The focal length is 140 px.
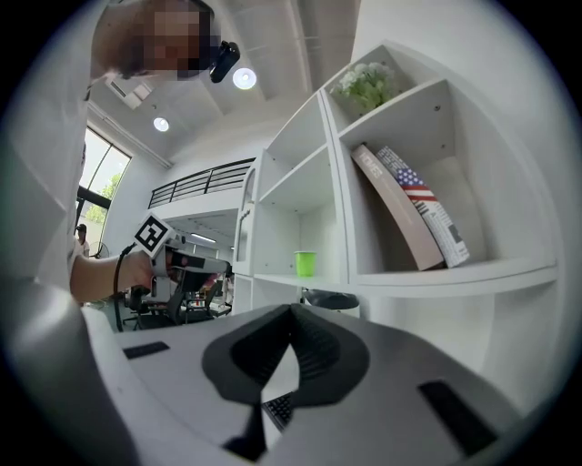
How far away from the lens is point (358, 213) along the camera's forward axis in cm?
23.4

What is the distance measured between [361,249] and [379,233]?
0.12 m

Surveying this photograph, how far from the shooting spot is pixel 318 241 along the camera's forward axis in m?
0.59

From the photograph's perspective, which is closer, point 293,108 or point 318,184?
point 318,184

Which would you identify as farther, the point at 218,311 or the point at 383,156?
the point at 218,311

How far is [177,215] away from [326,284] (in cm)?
399.4

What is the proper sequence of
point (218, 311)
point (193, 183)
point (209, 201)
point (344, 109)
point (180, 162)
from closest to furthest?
point (344, 109), point (218, 311), point (209, 201), point (193, 183), point (180, 162)

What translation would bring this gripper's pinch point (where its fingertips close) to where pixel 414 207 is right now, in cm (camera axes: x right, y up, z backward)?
(19.5, 9.3, -6.1)

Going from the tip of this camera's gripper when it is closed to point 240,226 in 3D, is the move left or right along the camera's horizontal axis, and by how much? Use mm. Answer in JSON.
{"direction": "left", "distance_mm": 290}

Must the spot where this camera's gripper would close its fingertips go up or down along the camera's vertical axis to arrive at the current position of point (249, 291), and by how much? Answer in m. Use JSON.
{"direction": "down", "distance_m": 0.282}

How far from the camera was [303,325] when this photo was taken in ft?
0.29

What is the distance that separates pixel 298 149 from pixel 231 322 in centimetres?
76.1

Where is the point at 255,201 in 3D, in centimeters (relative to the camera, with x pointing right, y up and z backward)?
(-16.3, 14.2, -58.4)

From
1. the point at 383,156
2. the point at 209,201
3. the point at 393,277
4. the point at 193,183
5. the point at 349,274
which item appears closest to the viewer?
the point at 393,277

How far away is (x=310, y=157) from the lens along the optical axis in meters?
0.34

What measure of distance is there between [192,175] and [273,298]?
164.52 inches

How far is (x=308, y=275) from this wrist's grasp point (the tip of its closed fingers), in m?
0.32

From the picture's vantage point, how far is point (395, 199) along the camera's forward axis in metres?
0.19

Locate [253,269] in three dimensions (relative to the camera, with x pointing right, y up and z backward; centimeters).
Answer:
(-15.2, -14.2, -51.9)

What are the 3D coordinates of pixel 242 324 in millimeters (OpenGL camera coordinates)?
(-30, -56, -72)

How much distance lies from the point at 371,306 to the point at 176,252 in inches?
56.63

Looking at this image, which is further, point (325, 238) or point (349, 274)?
point (325, 238)

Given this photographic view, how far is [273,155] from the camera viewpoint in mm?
686

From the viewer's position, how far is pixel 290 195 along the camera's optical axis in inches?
20.72

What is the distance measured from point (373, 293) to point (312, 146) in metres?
0.70

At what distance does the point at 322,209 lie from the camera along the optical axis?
0.60m

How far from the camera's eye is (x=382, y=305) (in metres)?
0.88
